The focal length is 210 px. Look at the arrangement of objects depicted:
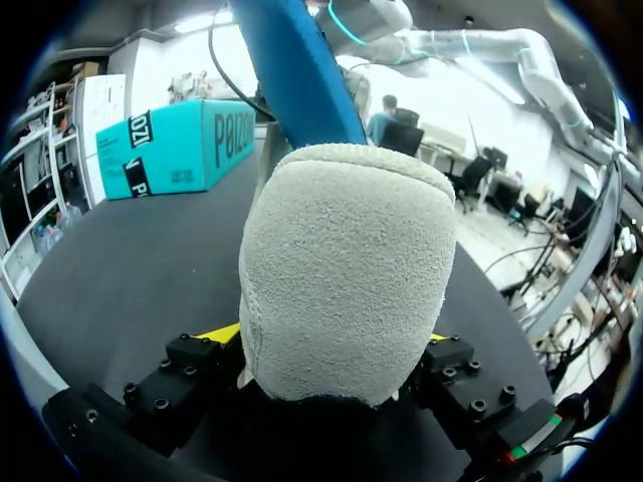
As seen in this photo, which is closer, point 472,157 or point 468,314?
point 468,314

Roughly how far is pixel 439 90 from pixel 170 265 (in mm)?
4009

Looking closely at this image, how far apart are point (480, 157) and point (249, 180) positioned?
3078 mm

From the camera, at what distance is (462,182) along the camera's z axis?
2.539m

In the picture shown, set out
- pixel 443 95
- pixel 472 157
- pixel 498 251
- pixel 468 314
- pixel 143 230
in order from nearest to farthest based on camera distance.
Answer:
1. pixel 468 314
2. pixel 143 230
3. pixel 498 251
4. pixel 443 95
5. pixel 472 157

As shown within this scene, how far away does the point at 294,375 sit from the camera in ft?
0.200

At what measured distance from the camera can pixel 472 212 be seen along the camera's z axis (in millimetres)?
2754

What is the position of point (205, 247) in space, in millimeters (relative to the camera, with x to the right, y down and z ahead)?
(-121, 0, 196)

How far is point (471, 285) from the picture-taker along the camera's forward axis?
192 mm

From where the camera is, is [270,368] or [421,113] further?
[421,113]

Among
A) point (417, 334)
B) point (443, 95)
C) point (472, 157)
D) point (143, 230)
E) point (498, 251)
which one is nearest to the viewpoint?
point (417, 334)

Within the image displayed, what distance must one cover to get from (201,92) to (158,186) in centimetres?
321.6

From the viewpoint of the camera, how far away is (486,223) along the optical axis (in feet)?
8.270

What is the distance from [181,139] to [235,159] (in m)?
0.197

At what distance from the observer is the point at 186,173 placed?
11.11 inches

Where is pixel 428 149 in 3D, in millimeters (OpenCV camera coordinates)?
(1445, -1342, 2424)

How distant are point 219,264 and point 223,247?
2.7 centimetres

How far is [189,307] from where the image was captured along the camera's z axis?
0.135m

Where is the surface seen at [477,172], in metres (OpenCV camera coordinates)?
(2.156, -1.044, 2.243)

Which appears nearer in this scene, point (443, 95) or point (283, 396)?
point (283, 396)

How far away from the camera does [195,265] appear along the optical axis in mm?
173

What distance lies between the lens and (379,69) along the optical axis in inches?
87.83

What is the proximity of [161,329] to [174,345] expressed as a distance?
7.9 cm
